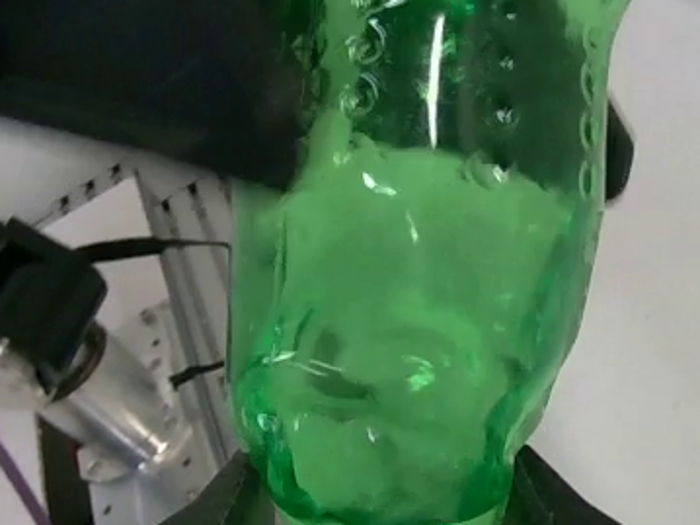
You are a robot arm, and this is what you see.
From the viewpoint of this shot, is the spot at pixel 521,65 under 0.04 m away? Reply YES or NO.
NO
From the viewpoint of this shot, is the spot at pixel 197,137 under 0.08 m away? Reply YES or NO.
NO
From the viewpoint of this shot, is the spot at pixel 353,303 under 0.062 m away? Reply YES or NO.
NO
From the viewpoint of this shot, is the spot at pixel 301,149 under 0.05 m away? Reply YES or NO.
NO
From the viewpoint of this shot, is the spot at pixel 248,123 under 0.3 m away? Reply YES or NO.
YES
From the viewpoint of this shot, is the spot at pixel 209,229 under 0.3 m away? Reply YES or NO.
NO
